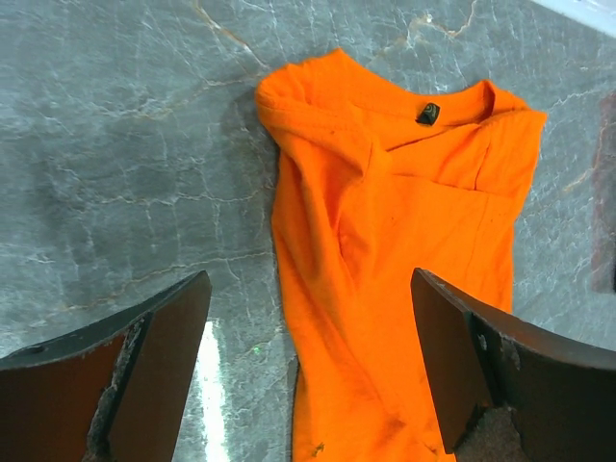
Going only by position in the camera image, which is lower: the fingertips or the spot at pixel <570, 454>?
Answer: The spot at pixel <570, 454>
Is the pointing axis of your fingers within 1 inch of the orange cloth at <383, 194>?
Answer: No
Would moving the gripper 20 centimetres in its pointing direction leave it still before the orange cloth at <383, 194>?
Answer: No
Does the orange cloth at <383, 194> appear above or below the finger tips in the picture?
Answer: Above
